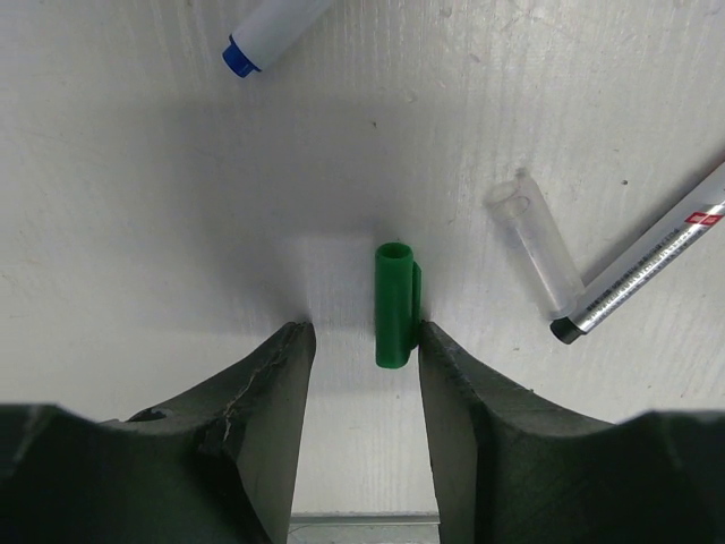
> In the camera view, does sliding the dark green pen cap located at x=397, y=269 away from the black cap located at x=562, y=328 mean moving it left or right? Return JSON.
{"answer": "left"}
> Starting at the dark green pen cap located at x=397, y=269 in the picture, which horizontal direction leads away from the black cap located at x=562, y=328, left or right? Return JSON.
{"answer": "left"}
